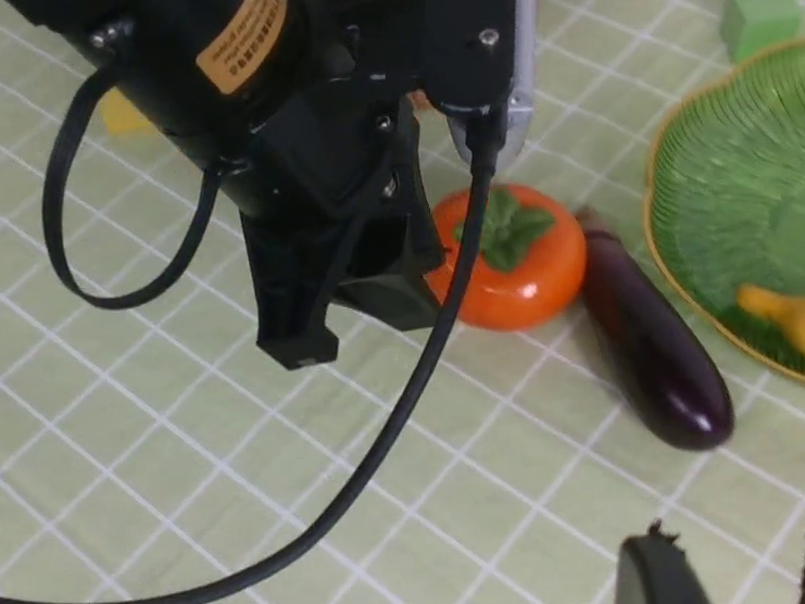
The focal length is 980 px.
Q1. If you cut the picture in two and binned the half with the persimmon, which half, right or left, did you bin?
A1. right

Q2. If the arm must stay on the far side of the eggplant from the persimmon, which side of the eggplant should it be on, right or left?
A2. right

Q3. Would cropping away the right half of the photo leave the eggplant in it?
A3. no

